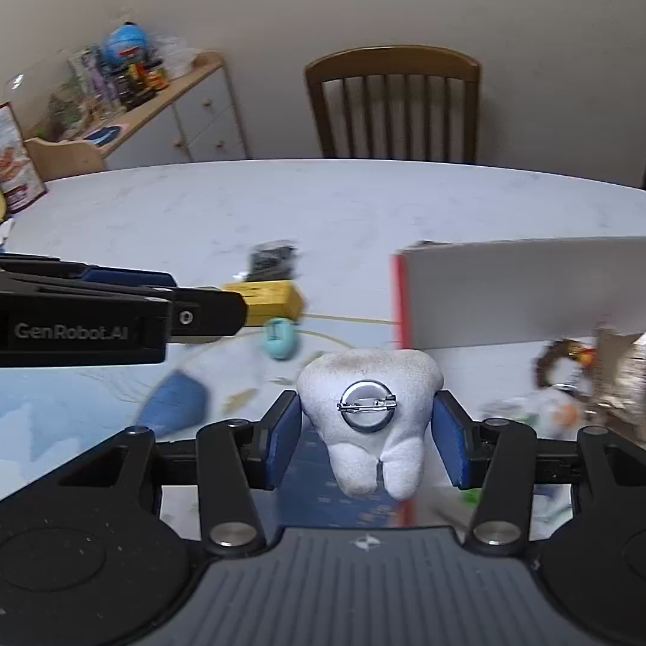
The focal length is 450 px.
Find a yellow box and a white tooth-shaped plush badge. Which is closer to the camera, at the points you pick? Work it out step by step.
Yellow box: at (268, 298), depth ≈ 40.6 cm
White tooth-shaped plush badge: at (405, 371), depth ≈ 13.4 cm
Comparison: 13.4 < 40.6
Closer: white tooth-shaped plush badge
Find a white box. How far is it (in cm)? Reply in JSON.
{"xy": [482, 306], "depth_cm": 34.6}
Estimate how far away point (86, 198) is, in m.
0.689
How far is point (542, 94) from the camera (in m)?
1.091
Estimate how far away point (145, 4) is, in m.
1.050
